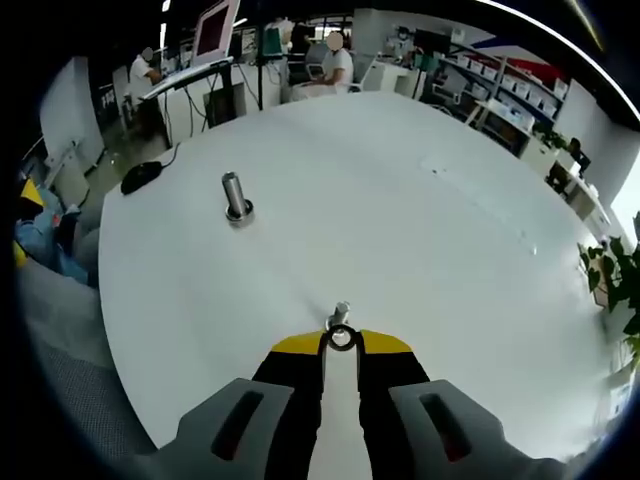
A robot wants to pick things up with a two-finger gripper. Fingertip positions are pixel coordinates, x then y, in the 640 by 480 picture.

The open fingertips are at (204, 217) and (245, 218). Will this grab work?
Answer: No

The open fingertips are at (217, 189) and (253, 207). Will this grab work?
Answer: Yes

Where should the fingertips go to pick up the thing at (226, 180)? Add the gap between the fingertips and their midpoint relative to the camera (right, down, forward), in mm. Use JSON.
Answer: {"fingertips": [[216, 198], [254, 200]], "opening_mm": 50, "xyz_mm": [-114, -46, 220]}

